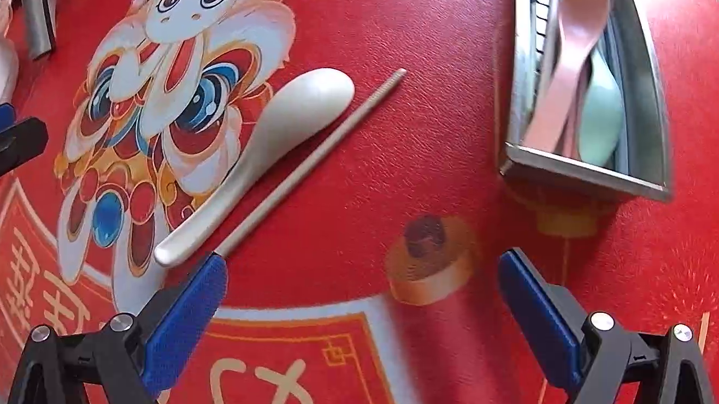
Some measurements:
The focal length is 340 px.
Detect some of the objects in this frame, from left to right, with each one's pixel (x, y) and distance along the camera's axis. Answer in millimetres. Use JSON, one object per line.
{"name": "white spoon", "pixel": [313, 100], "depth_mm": 175}
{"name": "mint green spoon", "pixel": [602, 114], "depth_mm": 148}

